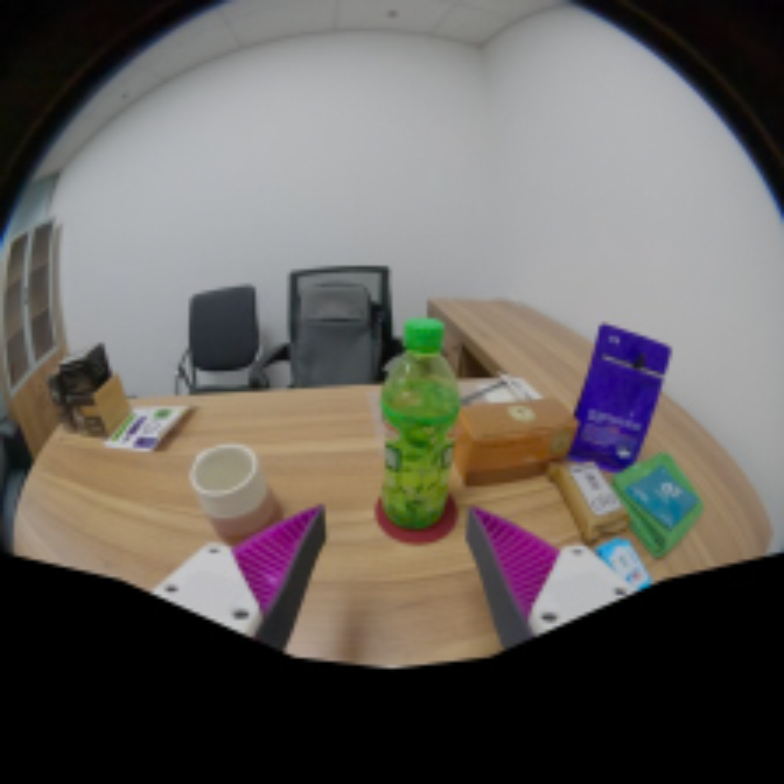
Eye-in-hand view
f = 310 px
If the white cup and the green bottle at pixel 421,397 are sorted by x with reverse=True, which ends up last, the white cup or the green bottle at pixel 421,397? The white cup.
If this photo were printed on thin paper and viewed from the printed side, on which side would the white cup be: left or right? Left.
